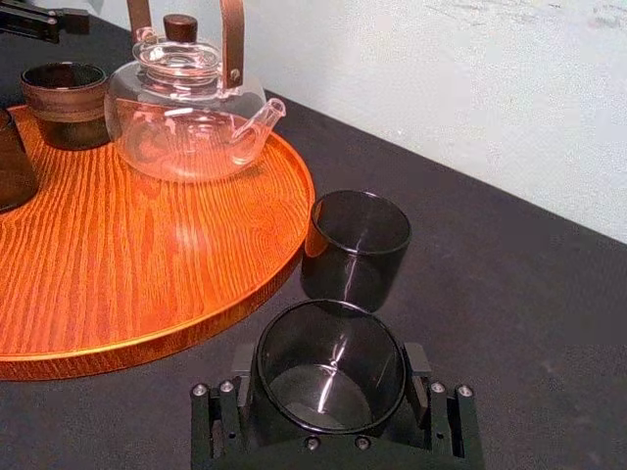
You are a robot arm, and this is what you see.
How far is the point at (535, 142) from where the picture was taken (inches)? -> approximately 15.2in
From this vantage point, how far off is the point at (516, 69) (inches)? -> approximately 14.4in
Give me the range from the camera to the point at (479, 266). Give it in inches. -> approximately 12.4in
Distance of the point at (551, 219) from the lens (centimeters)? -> approximately 38.4cm
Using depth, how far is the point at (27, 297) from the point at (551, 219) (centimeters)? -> approximately 44.2cm
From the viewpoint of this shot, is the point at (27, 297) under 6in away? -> no
